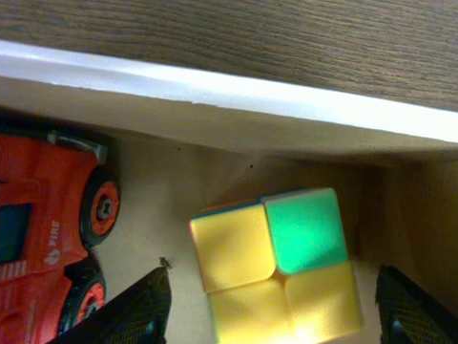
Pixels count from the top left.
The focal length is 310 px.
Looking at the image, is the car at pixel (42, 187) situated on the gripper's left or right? Left.
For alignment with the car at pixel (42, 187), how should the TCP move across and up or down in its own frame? 70 mm left; 26 mm up.
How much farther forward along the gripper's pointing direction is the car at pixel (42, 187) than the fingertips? 13 mm.
